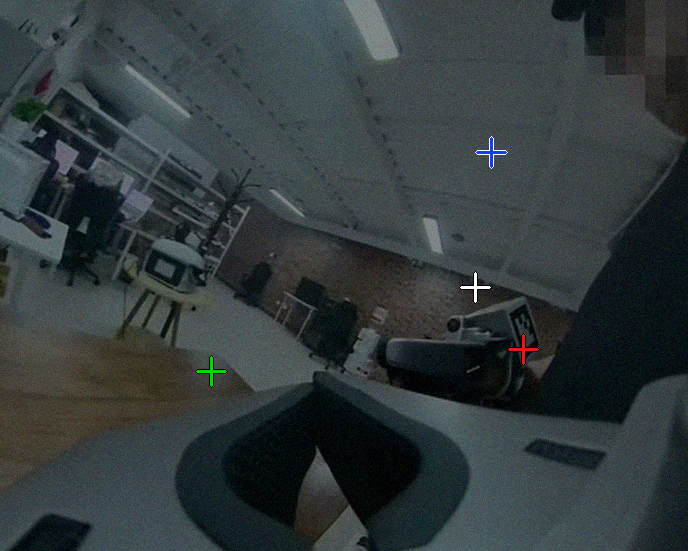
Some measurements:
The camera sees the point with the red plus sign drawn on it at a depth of 0.23 m.
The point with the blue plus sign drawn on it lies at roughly 2.02 m from the camera.
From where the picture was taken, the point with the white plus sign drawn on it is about 4.35 m away.
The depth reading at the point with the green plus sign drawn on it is 0.59 m.
